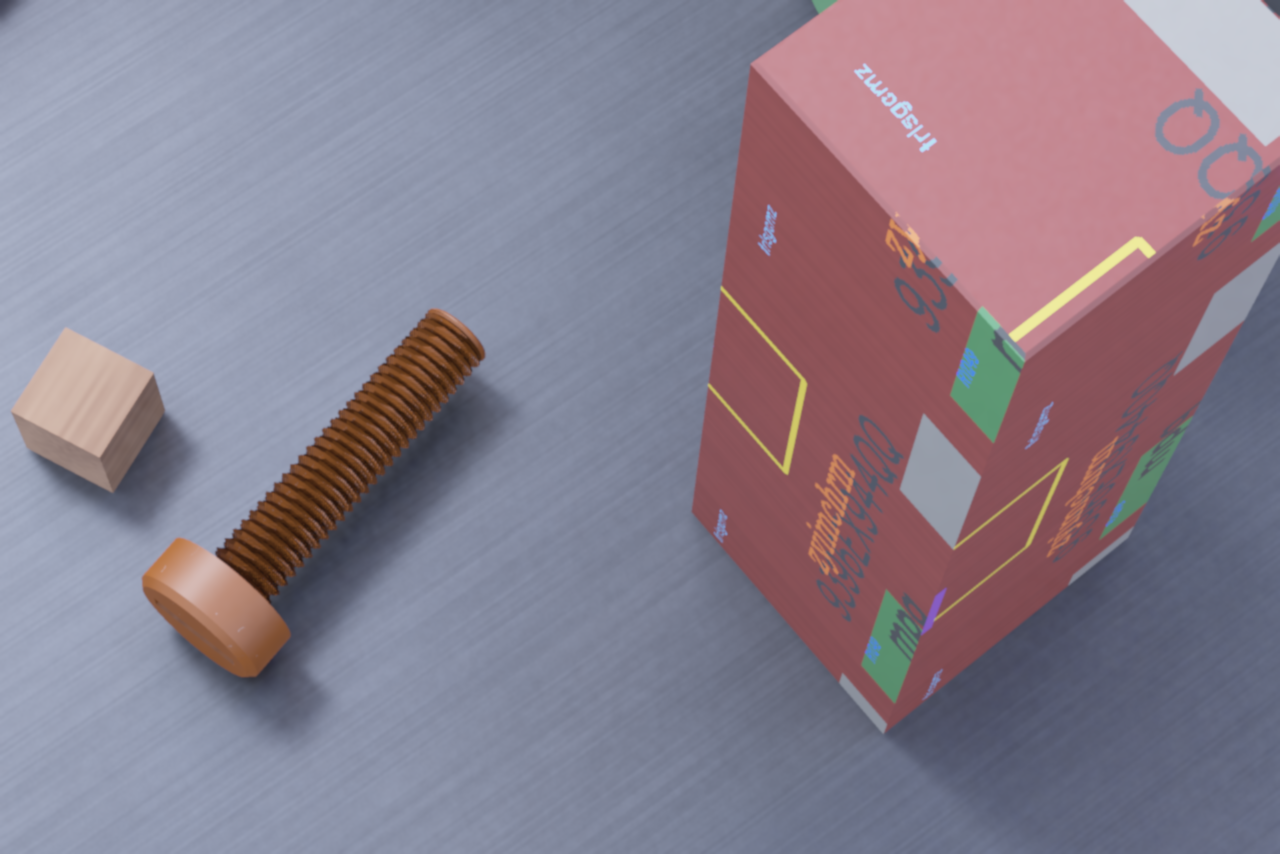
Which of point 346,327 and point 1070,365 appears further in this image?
point 346,327

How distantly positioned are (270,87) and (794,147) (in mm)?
240

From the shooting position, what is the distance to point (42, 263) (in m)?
0.665

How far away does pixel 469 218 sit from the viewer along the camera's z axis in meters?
0.672

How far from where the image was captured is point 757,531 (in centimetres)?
61.6

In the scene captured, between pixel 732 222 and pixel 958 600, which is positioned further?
pixel 958 600

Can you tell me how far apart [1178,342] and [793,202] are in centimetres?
7.6

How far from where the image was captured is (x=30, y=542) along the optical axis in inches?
25.28

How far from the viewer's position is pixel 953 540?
52.1cm

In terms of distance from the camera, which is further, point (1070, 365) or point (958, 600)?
point (958, 600)

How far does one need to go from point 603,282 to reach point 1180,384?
16.0 centimetres

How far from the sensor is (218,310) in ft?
2.172

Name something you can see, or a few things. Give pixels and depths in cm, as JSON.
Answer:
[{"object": "bolt", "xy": [307, 502], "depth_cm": 62.4}, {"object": "block", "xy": [88, 409], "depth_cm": 63.1}]

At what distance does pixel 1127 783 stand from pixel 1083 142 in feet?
0.687

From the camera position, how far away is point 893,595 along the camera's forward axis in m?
0.567

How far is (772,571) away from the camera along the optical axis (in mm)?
625

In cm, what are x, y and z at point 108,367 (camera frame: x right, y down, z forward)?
(-10.9, -1.2, 63.4)

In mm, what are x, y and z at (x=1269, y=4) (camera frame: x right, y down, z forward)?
(128, -86, 631)
